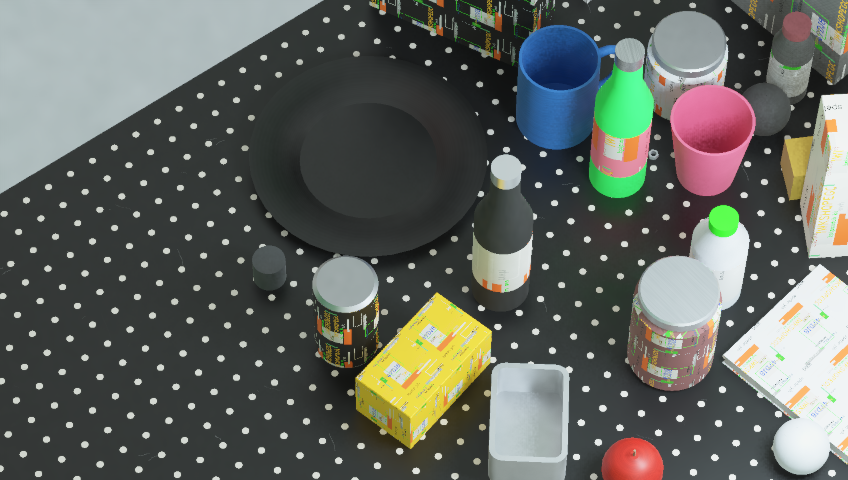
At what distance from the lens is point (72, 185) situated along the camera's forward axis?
11.317ft

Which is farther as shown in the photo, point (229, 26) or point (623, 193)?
point (229, 26)

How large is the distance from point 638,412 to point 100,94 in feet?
4.770

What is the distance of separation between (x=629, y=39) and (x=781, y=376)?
378 millimetres

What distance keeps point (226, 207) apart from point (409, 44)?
0.934 feet

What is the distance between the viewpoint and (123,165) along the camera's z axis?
3.463 metres

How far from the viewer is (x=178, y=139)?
3480 mm

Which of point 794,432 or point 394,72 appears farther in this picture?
point 394,72

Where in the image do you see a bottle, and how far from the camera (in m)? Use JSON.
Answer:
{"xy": [502, 240], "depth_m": 3.253}

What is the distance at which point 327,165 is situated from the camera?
11.350 feet

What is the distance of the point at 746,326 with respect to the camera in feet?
11.040

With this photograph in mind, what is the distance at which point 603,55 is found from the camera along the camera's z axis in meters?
3.430

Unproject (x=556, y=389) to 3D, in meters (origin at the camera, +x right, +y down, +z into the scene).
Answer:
(0.135, 0.152, 3.312)

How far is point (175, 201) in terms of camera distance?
344.0 centimetres

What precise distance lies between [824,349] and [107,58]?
5.098 feet

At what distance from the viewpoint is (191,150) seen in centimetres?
347.3

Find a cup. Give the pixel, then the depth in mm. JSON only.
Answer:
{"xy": [710, 137], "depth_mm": 3461}

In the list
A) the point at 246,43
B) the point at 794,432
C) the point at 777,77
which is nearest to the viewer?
the point at 794,432

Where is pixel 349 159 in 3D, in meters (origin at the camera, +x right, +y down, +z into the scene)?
(-0.079, -0.086, 3.464)
